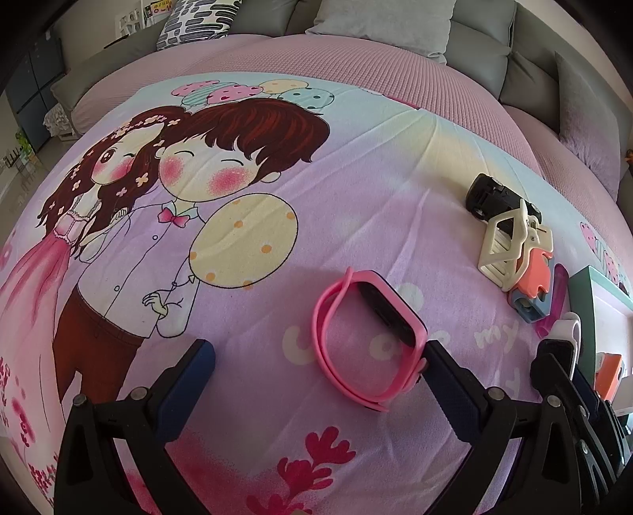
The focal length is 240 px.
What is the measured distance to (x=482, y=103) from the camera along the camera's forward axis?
29.7 centimetres

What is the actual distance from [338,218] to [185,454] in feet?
0.505

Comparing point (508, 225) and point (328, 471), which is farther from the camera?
point (508, 225)

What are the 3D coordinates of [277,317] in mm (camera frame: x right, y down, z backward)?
(-19, 21, -116)

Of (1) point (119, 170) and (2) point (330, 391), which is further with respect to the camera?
(1) point (119, 170)

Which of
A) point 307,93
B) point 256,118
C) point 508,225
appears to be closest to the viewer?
point 508,225

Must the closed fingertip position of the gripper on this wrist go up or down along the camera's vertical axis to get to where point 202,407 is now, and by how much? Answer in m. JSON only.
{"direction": "down", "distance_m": 0.028}

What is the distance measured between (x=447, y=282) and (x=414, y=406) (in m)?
0.072

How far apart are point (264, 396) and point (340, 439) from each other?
0.130 feet

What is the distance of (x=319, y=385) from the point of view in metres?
0.103

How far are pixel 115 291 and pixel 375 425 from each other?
0.164m

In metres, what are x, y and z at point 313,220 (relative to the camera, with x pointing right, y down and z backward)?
(-0.001, -0.030, -0.139)

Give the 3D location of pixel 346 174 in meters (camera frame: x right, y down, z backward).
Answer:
(0.021, -0.067, -0.155)

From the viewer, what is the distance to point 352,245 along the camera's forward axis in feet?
0.440

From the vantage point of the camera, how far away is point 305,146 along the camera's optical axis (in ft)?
0.542

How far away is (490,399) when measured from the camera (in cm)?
5.9

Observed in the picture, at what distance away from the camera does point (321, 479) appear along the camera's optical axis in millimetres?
81

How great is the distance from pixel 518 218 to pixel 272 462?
0.185m

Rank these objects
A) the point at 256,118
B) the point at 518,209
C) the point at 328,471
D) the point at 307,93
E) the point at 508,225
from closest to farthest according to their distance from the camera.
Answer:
the point at 328,471
the point at 518,209
the point at 508,225
the point at 256,118
the point at 307,93

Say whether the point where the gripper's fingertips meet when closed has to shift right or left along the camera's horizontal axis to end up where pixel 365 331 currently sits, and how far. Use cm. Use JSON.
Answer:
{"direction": "right", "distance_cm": 2.5}

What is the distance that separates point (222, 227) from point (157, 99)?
26.4cm

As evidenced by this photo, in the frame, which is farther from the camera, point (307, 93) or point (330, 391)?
point (307, 93)

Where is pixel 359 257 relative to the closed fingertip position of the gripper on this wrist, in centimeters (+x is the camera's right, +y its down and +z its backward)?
(2.5, -4.3, -0.1)

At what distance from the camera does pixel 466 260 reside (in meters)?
0.135

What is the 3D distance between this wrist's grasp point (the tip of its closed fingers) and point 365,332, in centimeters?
3.0

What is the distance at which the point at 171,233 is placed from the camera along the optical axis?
5.28 inches

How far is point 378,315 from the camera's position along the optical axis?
118 millimetres
